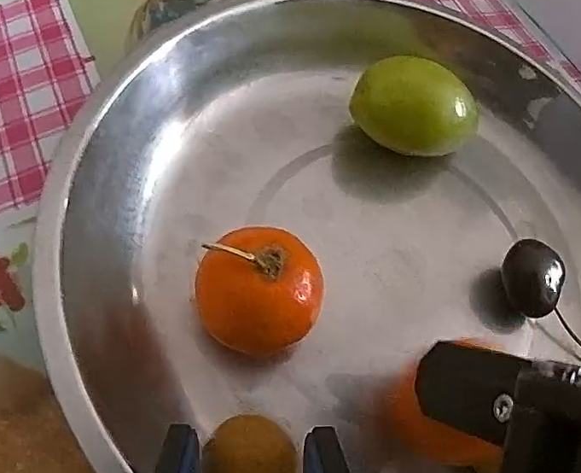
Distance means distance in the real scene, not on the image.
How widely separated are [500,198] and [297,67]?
0.331 feet

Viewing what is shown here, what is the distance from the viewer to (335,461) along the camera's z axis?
0.340ft

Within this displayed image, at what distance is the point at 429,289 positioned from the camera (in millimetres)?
185

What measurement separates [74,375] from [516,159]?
19.8 centimetres

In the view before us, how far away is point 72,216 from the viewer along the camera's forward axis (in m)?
0.142

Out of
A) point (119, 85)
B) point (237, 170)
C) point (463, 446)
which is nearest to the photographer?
point (463, 446)

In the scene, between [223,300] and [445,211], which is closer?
[223,300]

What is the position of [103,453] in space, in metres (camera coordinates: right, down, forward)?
(-0.044, 0.051, 0.111)

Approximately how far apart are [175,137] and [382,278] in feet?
0.295

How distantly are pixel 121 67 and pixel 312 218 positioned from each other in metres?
0.086

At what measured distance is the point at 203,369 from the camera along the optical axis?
15.6cm

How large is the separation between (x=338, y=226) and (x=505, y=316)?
0.072 meters

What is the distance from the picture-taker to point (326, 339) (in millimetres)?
169

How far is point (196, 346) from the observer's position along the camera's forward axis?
15.9 centimetres

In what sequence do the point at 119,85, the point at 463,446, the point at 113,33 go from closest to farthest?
the point at 463,446 → the point at 119,85 → the point at 113,33

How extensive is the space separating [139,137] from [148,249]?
39 millimetres

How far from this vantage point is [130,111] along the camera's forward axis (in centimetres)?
16.6

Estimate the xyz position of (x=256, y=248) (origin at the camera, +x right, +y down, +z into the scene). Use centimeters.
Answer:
(-0.9, 0.3, 14.7)

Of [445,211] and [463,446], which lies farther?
[445,211]

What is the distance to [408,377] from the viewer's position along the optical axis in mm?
153

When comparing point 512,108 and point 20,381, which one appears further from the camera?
point 512,108

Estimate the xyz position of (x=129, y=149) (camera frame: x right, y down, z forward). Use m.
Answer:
(-0.053, -0.030, 0.168)

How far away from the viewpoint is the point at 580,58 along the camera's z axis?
27.2cm
